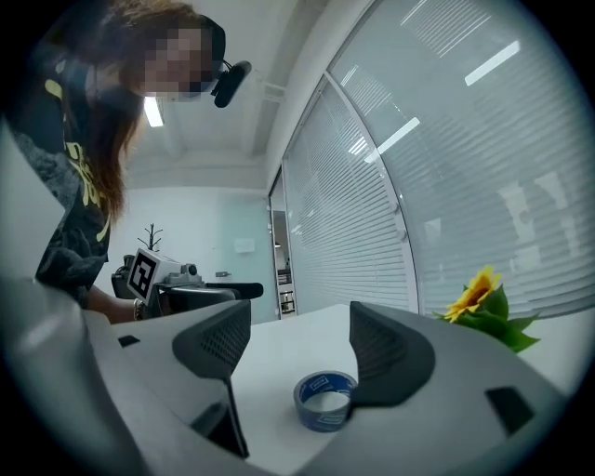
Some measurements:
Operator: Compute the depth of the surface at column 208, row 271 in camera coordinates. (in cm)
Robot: 183.1 cm.
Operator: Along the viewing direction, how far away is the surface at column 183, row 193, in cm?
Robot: 199.2 cm.
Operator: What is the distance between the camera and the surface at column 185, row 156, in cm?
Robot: 219.6 cm.
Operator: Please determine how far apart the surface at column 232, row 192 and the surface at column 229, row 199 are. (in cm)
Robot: 14.9 cm.
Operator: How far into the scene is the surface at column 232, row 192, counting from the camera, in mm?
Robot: 2323 mm.
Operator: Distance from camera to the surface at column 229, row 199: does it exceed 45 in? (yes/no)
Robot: Yes.
